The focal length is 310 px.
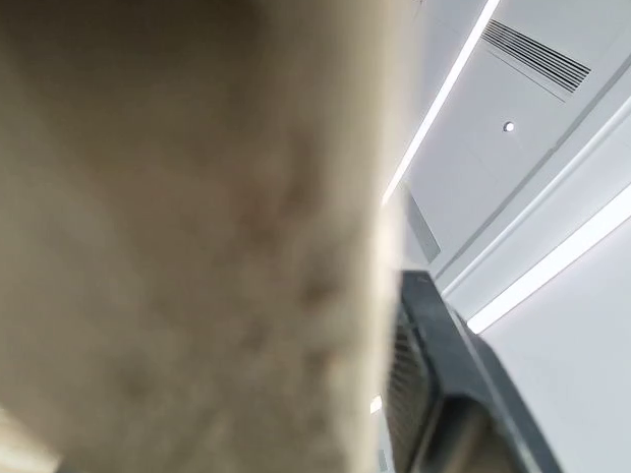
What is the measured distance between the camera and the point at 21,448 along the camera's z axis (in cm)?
9.4

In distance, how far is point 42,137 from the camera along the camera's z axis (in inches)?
2.30

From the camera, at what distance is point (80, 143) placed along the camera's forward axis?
5.9 cm

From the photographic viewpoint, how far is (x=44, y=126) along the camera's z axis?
6.3 centimetres

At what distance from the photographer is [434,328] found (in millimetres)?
63
